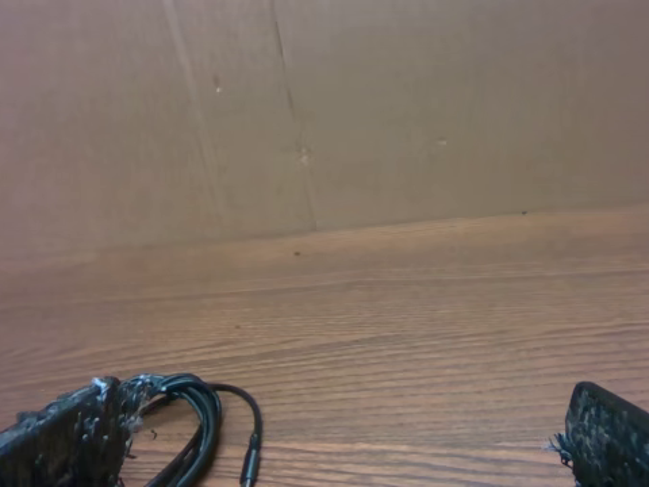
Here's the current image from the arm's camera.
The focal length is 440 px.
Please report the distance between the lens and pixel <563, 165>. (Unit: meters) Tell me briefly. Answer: The estimated depth of pixel <563, 165> from the camera is 0.552 meters.
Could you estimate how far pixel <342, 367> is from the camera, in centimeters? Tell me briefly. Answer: The camera is separated from pixel <342, 367> by 38.1 centimeters.
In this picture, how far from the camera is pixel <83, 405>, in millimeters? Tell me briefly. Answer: The camera sees pixel <83, 405> at a depth of 81 millimeters.
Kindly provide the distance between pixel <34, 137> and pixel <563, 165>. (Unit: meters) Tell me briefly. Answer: Between pixel <34, 137> and pixel <563, 165>, the distance is 0.771 meters.
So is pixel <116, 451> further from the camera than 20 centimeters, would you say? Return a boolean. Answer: False
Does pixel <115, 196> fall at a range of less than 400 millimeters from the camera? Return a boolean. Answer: False
